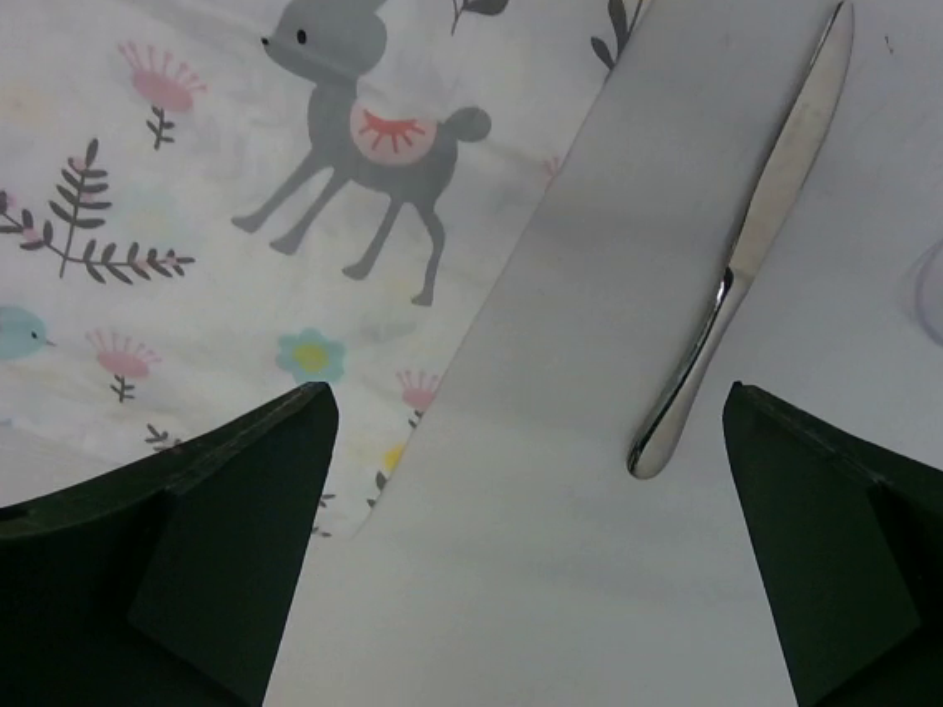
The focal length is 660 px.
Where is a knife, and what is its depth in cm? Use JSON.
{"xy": [806, 126], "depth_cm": 21.7}
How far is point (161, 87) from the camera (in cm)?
19.8
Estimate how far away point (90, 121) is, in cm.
20.1
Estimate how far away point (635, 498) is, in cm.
28.6
